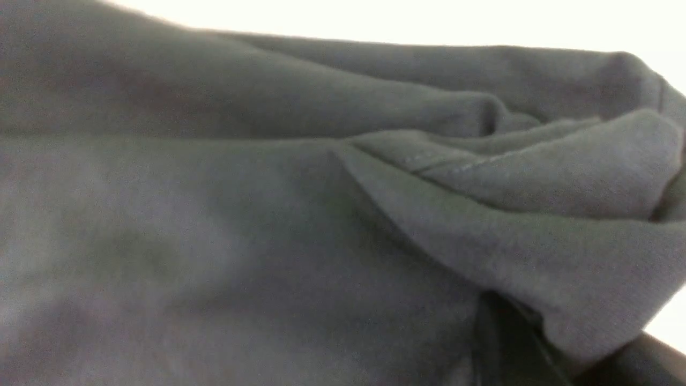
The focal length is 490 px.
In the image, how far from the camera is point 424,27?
0.151 m

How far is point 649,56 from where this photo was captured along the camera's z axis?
14.5cm

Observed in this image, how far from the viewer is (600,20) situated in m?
0.146

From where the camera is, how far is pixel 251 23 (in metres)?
0.156

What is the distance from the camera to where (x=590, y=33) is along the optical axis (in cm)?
14.6

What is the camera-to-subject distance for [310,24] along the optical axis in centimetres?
15.5
